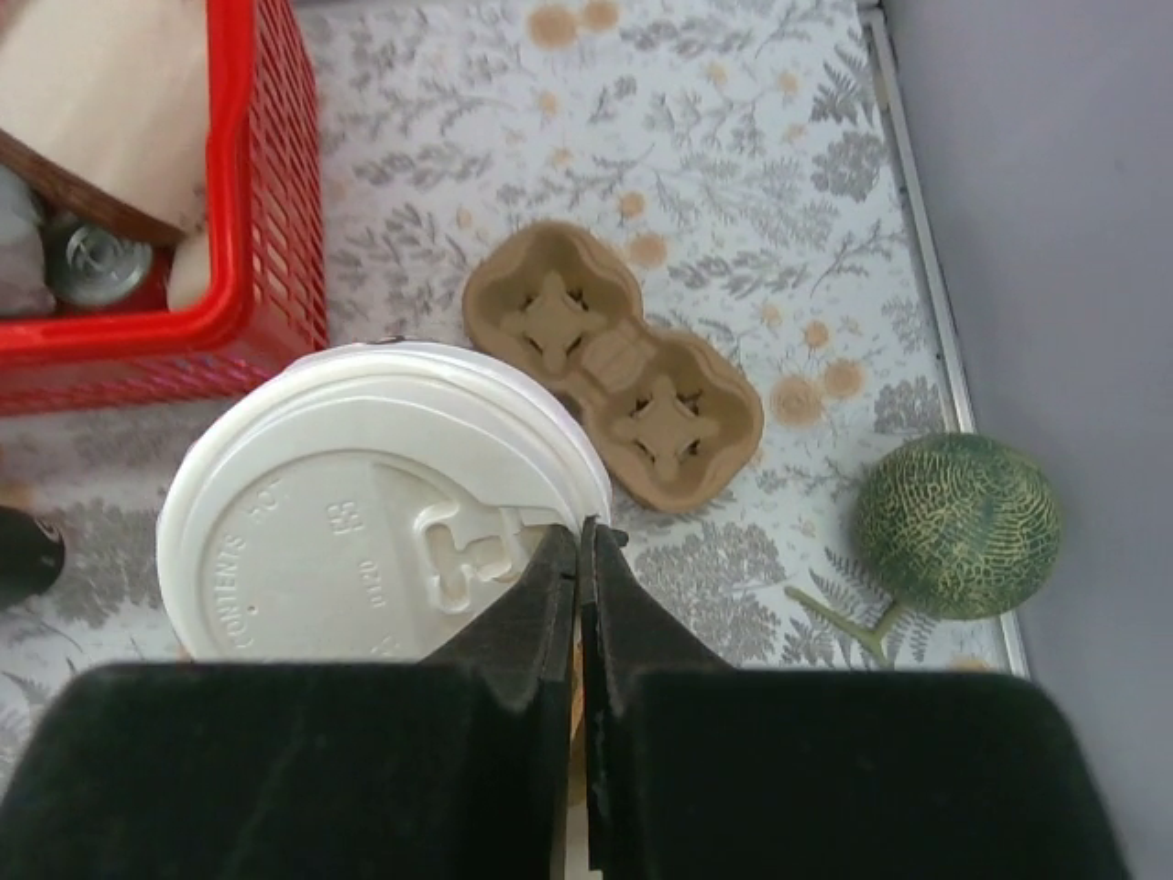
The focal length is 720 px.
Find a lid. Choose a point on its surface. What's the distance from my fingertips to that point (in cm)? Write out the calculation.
Where the fingertips would meet: at (580, 541), depth ≈ 14.9 cm
Lid: at (376, 494), depth ≈ 13.1 cm
Forward = object depth − fingertip depth = 13.1 − 14.9 = -1.8 cm
Right of the fingertips ≈ -3.7 cm
Down from the fingertips ≈ -1.1 cm
Straight-line distance = √(forward² + right² + down²) = √((-1.8)² + (-3.7)² + (-1.1)²) = 4.3 cm
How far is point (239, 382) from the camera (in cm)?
44.7
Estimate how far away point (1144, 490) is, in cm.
42.7
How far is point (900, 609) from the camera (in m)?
0.517
